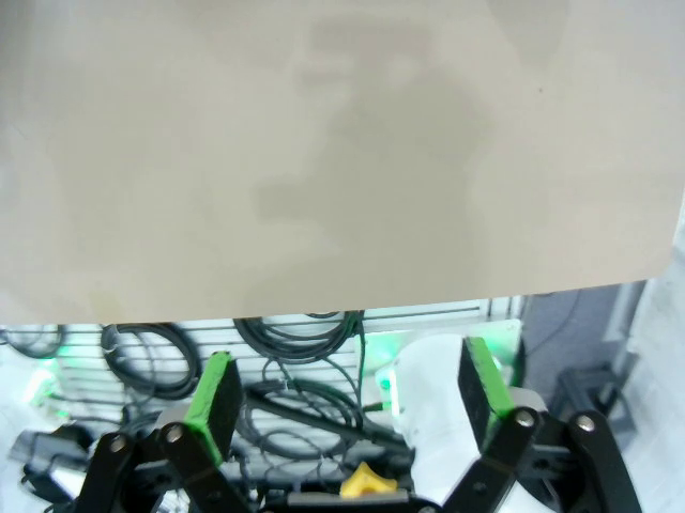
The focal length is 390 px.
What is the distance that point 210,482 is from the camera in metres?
0.076

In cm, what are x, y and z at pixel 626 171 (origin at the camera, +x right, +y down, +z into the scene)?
(24.4, -8.1, 26.5)

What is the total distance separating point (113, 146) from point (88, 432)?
0.773m

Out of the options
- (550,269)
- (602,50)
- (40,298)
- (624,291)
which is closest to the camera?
(602,50)

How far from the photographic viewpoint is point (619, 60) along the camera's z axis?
219 mm

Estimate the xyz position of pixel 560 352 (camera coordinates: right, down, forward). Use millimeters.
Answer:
(981, 390, 1537)

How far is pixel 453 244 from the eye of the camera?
0.306 m

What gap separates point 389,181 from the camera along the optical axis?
11.08 inches

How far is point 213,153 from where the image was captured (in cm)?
27.3

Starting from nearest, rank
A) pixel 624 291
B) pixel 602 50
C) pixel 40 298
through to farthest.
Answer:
pixel 602 50
pixel 40 298
pixel 624 291

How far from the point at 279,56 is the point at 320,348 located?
39.8 centimetres

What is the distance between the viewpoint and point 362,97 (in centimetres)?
25.1

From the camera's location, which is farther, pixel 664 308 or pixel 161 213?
pixel 664 308

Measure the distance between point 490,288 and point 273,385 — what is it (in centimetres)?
39.3

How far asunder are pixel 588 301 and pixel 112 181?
1680 mm

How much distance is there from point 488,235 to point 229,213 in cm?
20.9

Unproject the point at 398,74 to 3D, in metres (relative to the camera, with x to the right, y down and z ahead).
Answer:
(0.038, -0.131, 0.242)

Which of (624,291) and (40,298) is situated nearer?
(40,298)

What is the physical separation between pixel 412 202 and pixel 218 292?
18.5cm

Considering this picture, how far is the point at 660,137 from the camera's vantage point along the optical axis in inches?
9.67

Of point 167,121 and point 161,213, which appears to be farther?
point 161,213

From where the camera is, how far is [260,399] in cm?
58.4

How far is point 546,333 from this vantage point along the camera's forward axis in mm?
1494
